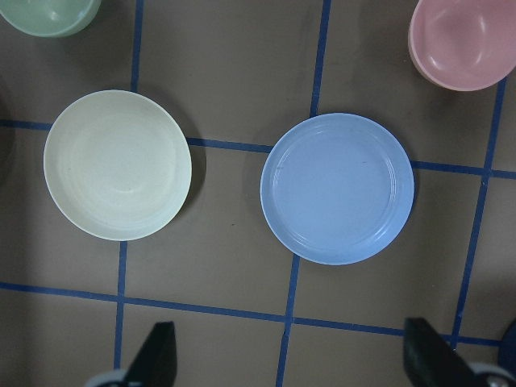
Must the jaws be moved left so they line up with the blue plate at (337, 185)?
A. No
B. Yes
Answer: A. No
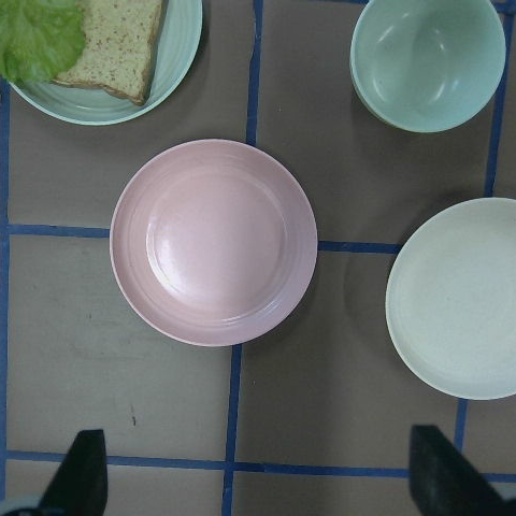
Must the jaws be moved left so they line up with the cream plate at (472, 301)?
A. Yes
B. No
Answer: B. No
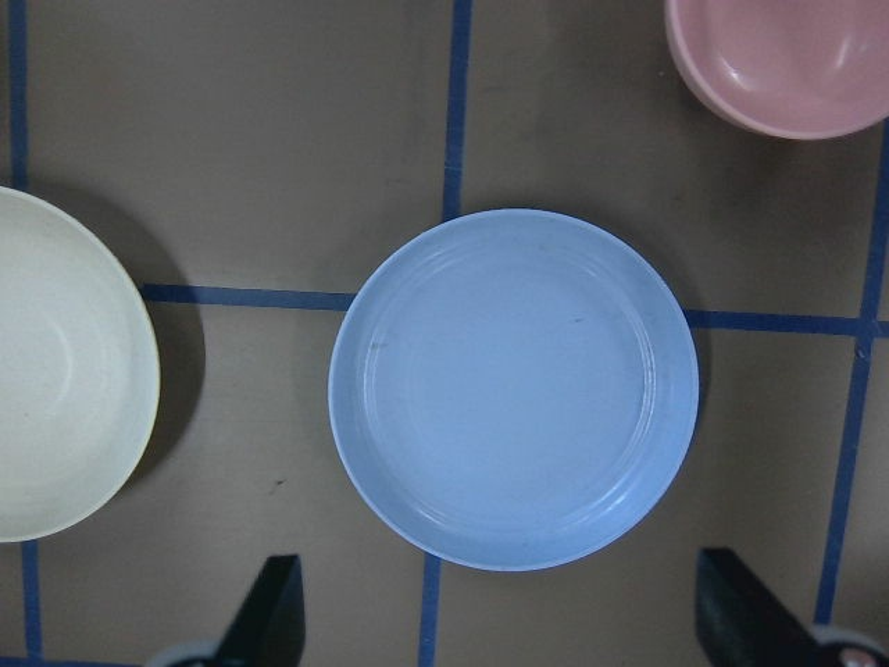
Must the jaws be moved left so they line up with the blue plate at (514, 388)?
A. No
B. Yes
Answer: A. No
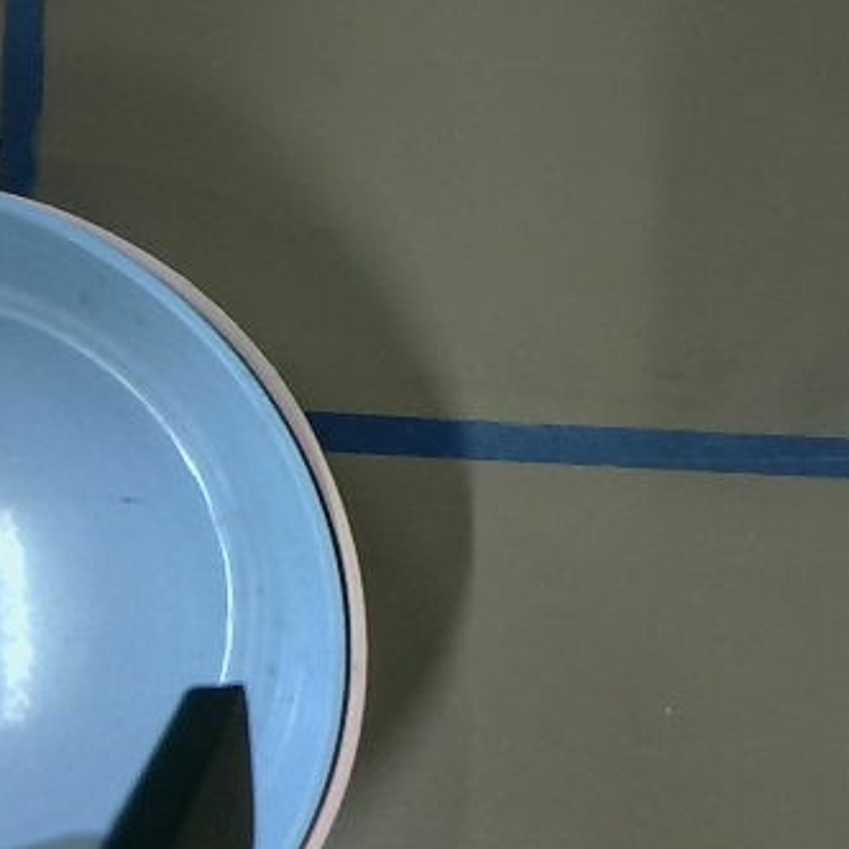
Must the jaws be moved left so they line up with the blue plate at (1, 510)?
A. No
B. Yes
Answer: B. Yes
